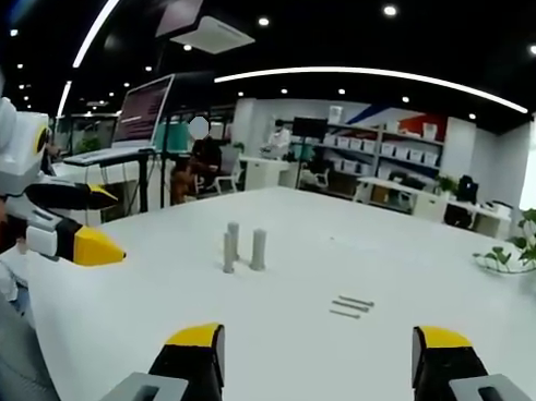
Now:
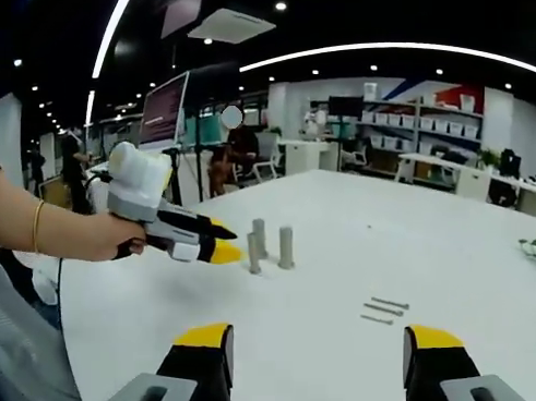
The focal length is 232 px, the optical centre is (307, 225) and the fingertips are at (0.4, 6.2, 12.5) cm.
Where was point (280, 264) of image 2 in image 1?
[251, 266]
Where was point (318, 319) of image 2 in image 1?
[292, 314]
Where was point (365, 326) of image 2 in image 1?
[335, 321]
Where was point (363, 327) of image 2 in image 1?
[334, 322]
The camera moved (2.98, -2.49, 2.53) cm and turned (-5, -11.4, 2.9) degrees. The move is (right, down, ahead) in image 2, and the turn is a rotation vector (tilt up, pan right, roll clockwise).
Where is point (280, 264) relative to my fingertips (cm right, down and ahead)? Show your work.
Same point in image 1: (251, 266)
Lens distortion: small
Corrected for the turn = (251, 266) rotated by (5, 11.4, -2.9) degrees = (300, 246)
Shift in x = 300 - 280 = 20 px
Pixels from centre = 300 - 307 = -7 px
Depth = (focal length * move right - pixels from centre * move ahead) / shift = (232 * 2.98 - (-7) * 2.53) / 20 = (691.36 - (-17.71)) / 20 = 709.07 / 20 = 35.5 cm
Right of the camera = (x - centre x) * depth / focal length = (280 - 307) * 35.5 / 232 = -4.1 cm
Down from the camera = (y - centre y) * depth / focal length = (264 - 225) * 35.5 / 232 = 6.0 cm
From the fingertips = (right, down, depth) - fingertips = (-4.1, 6.0, 35.5) - (0.4, 6.2, 12.5) = (-4.5, -0.2, 23.0) cm
Would the fingertips close on that exact spot? no
